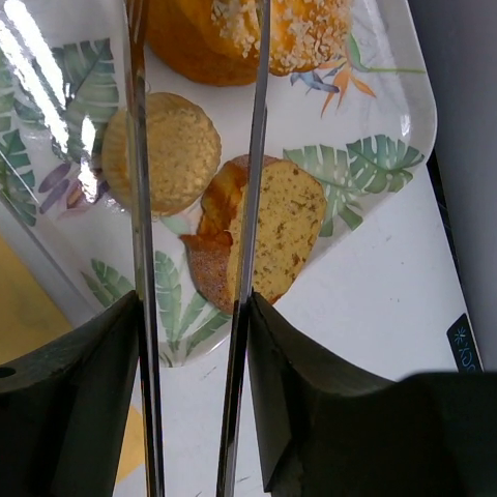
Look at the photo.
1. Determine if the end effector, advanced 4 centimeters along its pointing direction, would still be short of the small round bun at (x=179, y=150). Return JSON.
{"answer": true}
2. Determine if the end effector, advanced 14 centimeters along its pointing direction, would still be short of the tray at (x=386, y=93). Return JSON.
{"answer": true}
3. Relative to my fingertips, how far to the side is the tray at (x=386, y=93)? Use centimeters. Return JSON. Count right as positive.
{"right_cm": 14.4}
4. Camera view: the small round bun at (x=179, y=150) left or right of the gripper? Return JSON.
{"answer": "left"}
